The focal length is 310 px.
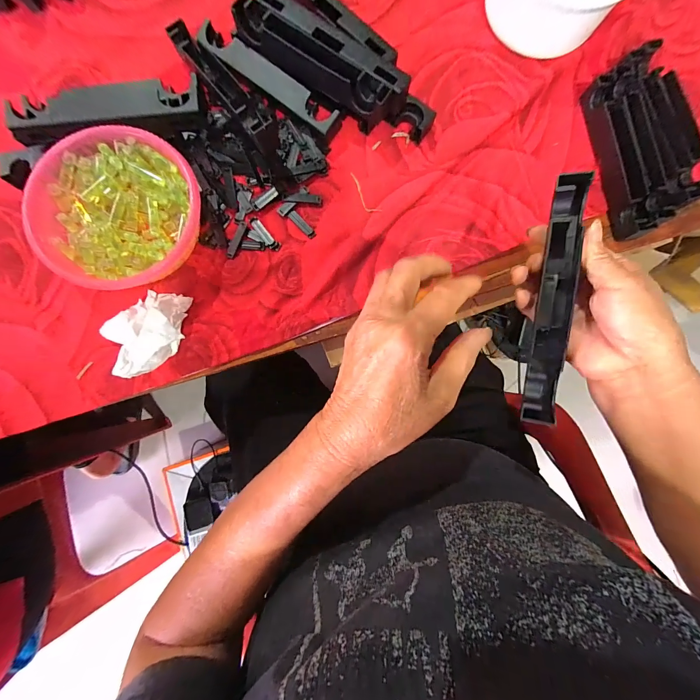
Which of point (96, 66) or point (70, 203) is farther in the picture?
point (96, 66)

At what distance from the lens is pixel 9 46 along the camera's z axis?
37.4 centimetres

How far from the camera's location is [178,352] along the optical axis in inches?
13.55

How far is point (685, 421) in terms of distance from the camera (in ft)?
0.715

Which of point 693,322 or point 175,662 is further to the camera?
point 693,322

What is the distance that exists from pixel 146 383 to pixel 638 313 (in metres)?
0.445

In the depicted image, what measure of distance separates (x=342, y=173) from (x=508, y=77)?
24.5cm

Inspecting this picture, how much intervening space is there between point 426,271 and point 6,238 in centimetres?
47.4

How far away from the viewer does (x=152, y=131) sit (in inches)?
12.85

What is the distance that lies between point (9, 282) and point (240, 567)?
15.90 inches

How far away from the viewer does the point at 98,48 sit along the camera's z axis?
383 millimetres

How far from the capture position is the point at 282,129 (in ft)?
1.204

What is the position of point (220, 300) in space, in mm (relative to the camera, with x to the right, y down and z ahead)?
(-150, -57, 356)

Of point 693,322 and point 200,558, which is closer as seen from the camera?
point 200,558

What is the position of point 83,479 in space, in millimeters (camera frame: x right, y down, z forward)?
(-633, 308, 731)

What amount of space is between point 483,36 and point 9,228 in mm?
624

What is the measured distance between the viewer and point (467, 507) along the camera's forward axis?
9.07 inches

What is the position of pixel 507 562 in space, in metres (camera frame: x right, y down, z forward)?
(0.093, 0.126, 0.183)

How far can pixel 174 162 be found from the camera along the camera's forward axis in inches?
12.84

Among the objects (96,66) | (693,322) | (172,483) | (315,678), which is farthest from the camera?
(693,322)

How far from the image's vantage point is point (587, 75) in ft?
1.291

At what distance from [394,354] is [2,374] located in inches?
17.27

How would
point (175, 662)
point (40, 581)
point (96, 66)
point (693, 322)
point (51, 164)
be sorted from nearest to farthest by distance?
point (175, 662), point (51, 164), point (96, 66), point (40, 581), point (693, 322)
